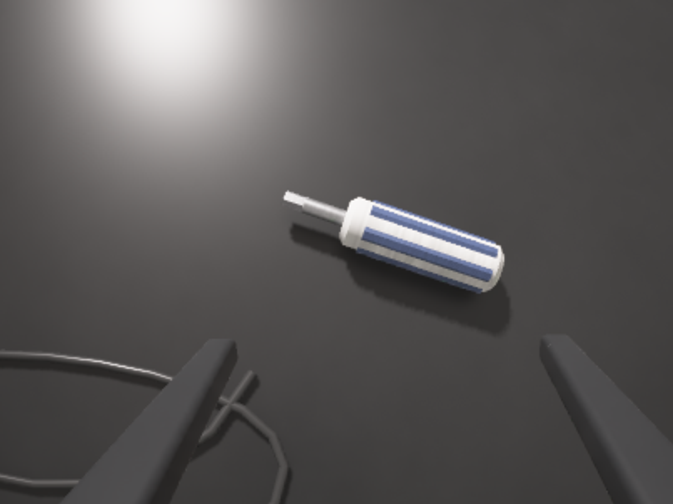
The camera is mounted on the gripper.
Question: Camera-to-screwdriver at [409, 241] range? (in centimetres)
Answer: Close to 24.8 centimetres.

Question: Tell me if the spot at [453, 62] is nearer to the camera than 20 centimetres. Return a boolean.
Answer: False

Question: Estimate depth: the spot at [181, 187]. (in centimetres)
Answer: Somewhere near 27.0 centimetres.

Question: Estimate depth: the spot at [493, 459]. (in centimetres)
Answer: 24.5 centimetres from the camera.

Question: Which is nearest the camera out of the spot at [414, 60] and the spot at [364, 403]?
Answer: The closer one is the spot at [364, 403].

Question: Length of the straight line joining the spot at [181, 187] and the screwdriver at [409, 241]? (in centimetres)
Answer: 11.6 centimetres

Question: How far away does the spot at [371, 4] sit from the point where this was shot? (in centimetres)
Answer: 31.5 centimetres.

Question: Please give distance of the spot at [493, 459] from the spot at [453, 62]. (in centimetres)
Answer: The distance is about 22.1 centimetres.

